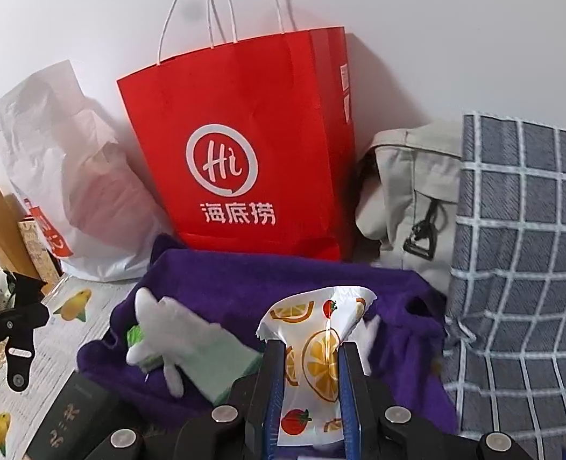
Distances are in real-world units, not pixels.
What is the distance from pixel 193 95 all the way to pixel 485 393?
1.254 feet

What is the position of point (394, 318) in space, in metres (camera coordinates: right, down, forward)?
(0.102, 0.081, 0.286)

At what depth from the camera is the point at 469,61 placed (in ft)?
0.96

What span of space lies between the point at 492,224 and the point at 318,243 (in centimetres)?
19.3

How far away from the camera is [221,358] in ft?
1.01

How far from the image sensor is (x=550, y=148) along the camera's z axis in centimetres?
19.7

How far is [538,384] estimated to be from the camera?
20.8cm

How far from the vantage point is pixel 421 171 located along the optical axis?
286 millimetres

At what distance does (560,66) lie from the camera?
245 mm

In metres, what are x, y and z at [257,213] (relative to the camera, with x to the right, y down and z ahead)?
(-0.028, -0.019, 0.366)

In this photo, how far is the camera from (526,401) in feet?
0.65

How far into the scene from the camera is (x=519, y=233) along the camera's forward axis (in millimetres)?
211

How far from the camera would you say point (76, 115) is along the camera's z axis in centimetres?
33.3

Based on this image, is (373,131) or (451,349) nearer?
(451,349)

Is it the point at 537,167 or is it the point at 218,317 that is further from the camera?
the point at 218,317

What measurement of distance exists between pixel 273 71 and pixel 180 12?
0.686 ft

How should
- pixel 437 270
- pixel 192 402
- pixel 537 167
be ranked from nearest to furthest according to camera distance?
pixel 537 167 < pixel 192 402 < pixel 437 270

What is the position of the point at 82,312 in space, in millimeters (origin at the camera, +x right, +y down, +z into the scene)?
(-304, 114, 420)

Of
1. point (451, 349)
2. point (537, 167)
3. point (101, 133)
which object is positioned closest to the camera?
point (537, 167)

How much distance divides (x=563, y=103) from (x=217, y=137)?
401 millimetres

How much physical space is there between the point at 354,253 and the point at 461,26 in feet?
1.01

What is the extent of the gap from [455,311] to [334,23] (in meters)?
0.32

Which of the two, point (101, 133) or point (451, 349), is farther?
point (101, 133)
